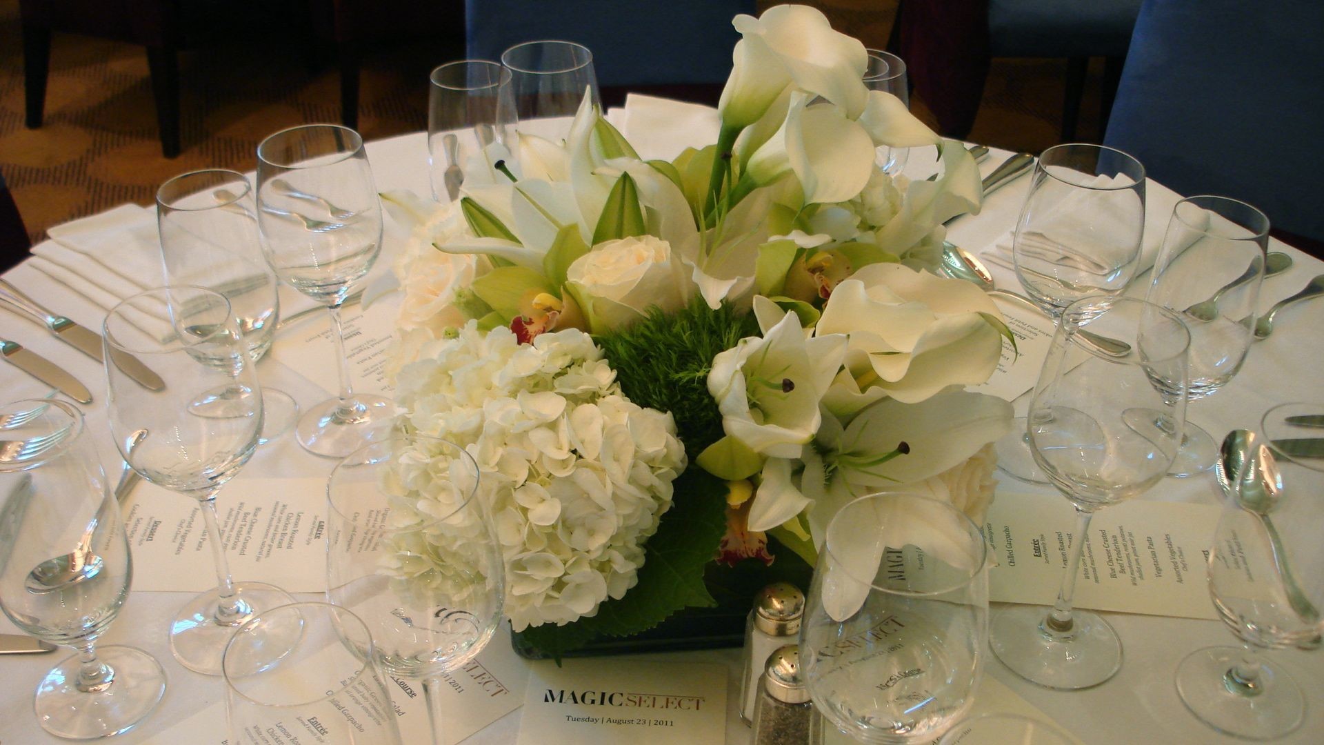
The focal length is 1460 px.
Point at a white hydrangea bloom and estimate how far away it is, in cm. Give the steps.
Position in the image: (546, 464)
Edges: (461, 329), (625, 592)
Span in pixels = √((625 - 461)² + (592 - 329)²) = 310 px
Real span ≈ 14.2 cm
Distance = focal length × real span / span in pixels = 1460 × 14.2 / 310 = 66.9 cm
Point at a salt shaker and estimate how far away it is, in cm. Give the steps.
Position in the image: (768, 635)
Edges: (740, 717), (788, 582)
Span in pixels = √((788 - 740)² + (717 - 582)²) = 143 px
Real span ≈ 6.8 cm
Distance = focal length × real span / span in pixels = 1460 × 6.8 / 143 = 69.4 cm
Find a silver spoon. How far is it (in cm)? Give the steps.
Position in the image: (987, 283)
Edges: (943, 254), (1125, 355)
Span in pixels = √((1125 - 943)² + (355 - 254)²) = 208 px
Real span ≈ 14.8 cm
Distance = focal length × real span / span in pixels = 1460 × 14.8 / 208 = 103.9 cm
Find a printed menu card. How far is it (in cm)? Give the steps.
Position in the image: (625, 703)
Edges: (525, 706), (726, 700)
Span in pixels = √((726 - 525)² + (706 - 700)²) = 201 px
Real span ≈ 10.2 cm
Distance = focal length × real span / span in pixels = 1460 × 10.2 / 201 = 74.1 cm
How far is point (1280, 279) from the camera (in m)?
1.025
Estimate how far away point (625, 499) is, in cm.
66.5
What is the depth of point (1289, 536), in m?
0.690
